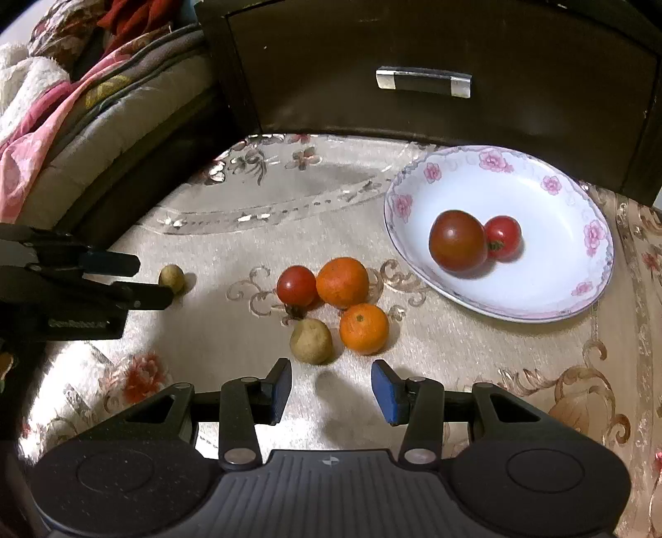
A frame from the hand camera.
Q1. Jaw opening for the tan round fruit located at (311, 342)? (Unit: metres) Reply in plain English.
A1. The tan round fruit located at (311, 342) is approximately 0.027 m in width.

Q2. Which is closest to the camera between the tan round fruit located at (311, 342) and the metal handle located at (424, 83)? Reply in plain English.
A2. Comparing the tan round fruit located at (311, 342) with the metal handle located at (424, 83), the nearer to the camera is the tan round fruit.

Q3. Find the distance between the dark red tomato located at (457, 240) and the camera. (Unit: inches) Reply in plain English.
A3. From the viewpoint of this photo, the dark red tomato located at (457, 240) is 6.9 in away.

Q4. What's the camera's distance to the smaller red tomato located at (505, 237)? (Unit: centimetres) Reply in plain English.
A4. The distance from the camera to the smaller red tomato located at (505, 237) is 18.3 cm.

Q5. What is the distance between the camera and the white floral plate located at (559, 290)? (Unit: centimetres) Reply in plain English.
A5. Along the camera's viewing axis, the white floral plate located at (559, 290) is 16.9 cm out.

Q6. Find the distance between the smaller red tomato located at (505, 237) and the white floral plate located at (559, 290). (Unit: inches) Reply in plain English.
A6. distance from the smaller red tomato located at (505, 237) to the white floral plate located at (559, 290) is roughly 2.1 in

